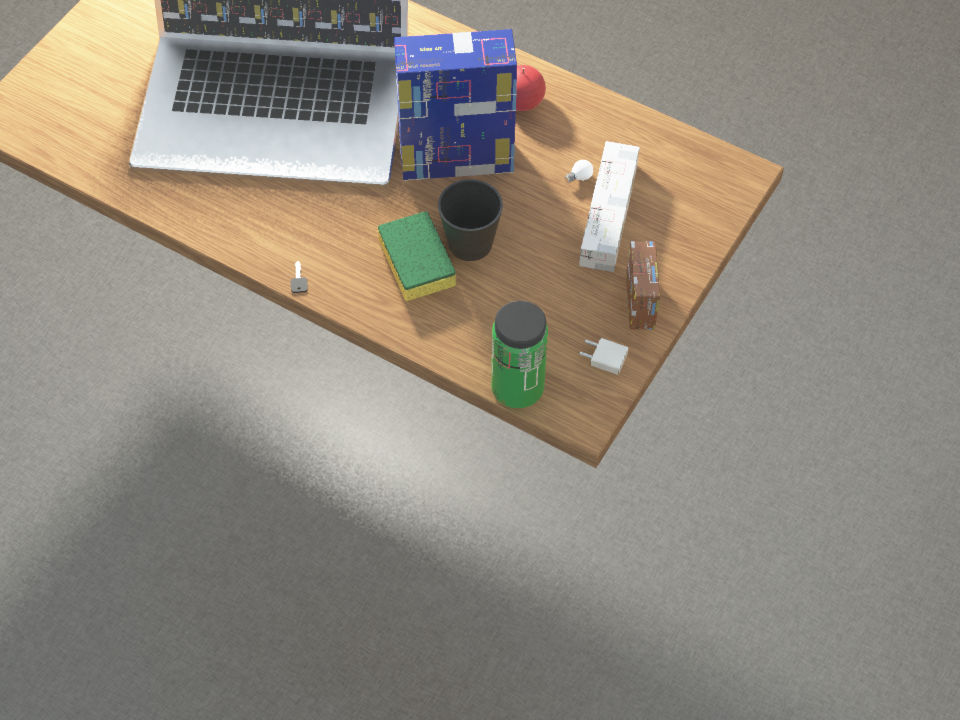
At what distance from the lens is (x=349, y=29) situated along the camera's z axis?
2.379 meters

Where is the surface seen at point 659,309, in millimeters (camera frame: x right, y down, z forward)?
(225, -63, 2187)

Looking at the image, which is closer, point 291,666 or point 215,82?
point 215,82

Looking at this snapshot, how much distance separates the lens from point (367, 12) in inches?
92.78

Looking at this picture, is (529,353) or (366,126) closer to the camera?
(529,353)

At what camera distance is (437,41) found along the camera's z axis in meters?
2.148

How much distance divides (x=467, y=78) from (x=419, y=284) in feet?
0.854

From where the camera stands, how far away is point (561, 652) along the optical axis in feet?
9.649

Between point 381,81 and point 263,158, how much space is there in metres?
0.203

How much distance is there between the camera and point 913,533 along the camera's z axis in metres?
3.065

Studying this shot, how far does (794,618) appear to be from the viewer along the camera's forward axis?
2.977m

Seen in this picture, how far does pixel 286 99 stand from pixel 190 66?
0.146 m

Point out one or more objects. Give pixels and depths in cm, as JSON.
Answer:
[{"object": "cup", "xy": [470, 217], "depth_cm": 224.1}, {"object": "box", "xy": [642, 285], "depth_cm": 211.7}]

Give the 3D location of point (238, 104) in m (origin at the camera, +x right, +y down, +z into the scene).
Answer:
(-0.325, -0.344, 2.349)

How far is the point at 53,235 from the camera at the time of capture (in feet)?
11.176

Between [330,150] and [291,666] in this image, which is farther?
[291,666]

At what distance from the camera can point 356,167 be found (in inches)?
90.24

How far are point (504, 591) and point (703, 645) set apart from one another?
13.79 inches
